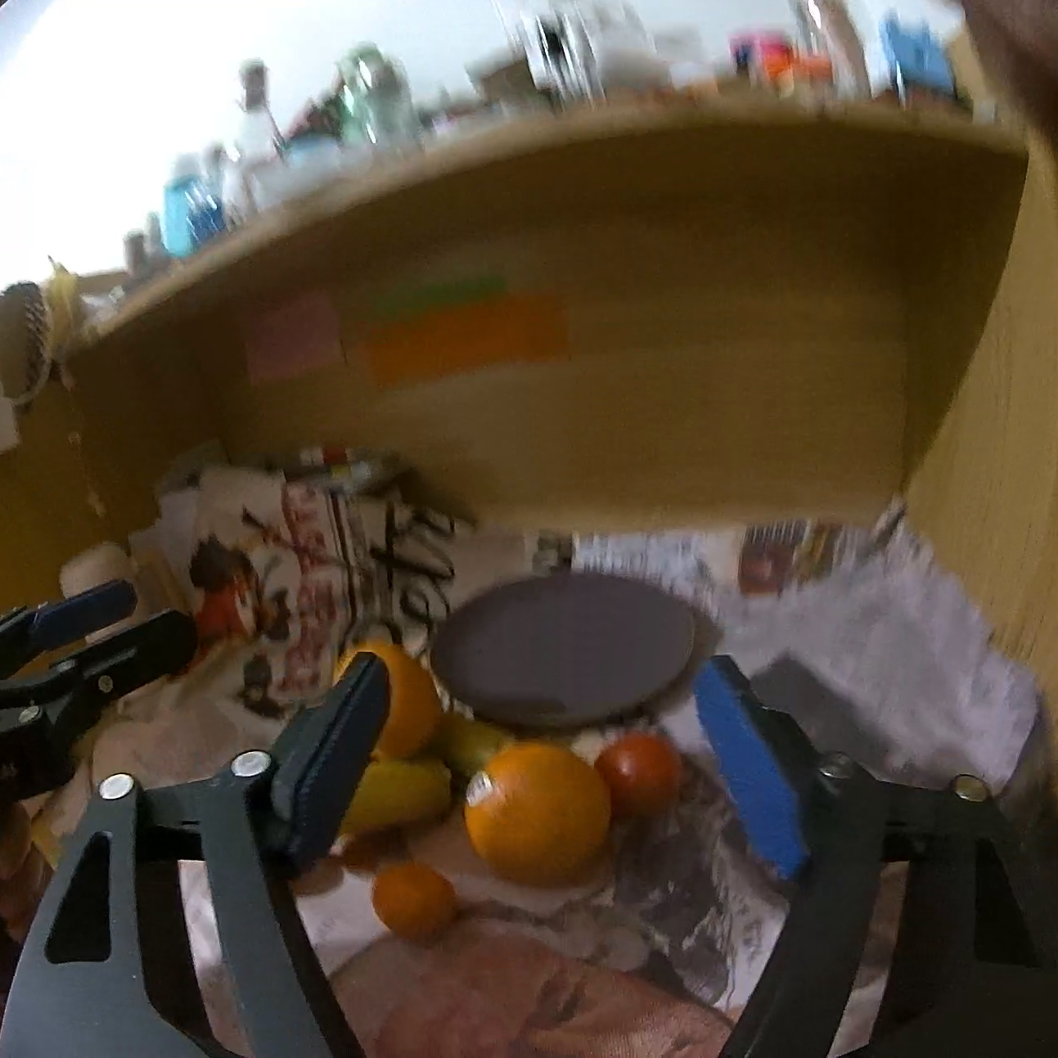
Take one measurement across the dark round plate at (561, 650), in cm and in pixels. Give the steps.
Real size ≈ 18.6 cm
Edges: (431, 651), (691, 651)
Size in pixels = 691 − 431 = 260 px
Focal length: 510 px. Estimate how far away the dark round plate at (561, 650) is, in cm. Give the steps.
Distance from the camera = focal length × real size / size in pixels = 510 × 18.6 / 260 = 36.5 cm
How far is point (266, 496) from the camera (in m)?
0.417
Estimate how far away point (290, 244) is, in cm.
26.4
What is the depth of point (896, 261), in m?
0.311
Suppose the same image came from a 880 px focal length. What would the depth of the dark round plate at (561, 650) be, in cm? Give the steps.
Distance from the camera = focal length × real size / size in pixels = 880 × 18.6 / 260 = 63.0 cm
